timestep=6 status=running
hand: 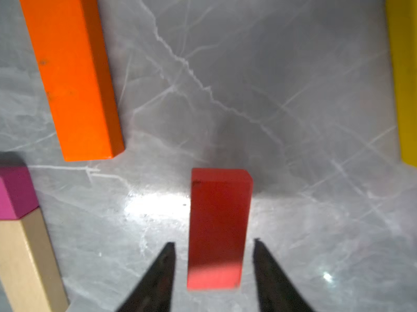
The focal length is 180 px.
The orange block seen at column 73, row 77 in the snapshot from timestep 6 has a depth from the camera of 9 centimetres.
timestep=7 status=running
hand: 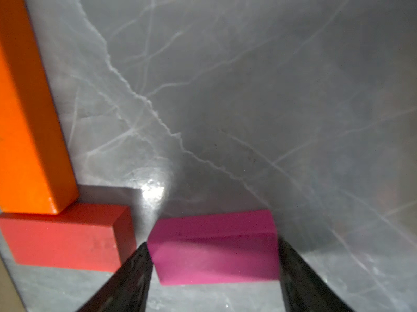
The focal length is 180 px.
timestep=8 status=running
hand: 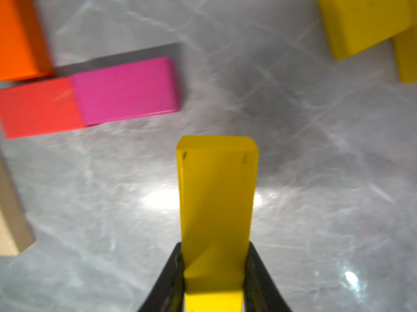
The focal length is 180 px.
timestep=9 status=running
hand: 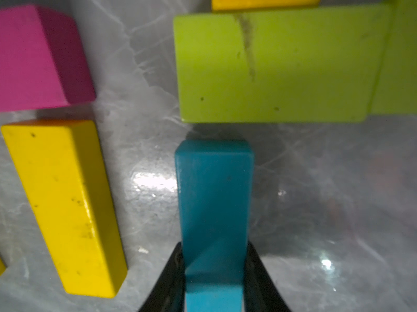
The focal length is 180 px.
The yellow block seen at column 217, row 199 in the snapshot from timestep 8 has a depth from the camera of 7 centimetres.
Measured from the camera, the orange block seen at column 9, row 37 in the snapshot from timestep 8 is 10 centimetres away.
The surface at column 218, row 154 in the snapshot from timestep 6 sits 11 centimetres from the camera.
